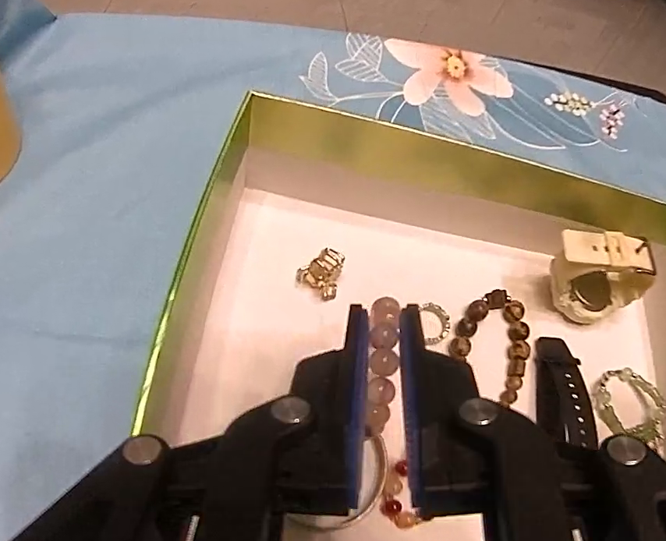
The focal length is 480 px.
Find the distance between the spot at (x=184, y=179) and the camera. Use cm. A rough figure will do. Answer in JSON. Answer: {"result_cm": 26}
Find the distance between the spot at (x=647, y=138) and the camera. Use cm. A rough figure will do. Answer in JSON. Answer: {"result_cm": 38}
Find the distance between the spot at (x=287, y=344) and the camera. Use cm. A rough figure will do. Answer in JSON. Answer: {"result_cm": 23}
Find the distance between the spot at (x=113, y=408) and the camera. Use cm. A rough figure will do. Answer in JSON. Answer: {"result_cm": 20}
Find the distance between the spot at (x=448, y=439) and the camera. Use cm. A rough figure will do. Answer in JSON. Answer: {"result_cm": 8}
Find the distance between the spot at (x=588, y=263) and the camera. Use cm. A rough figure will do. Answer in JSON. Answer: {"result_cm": 22}
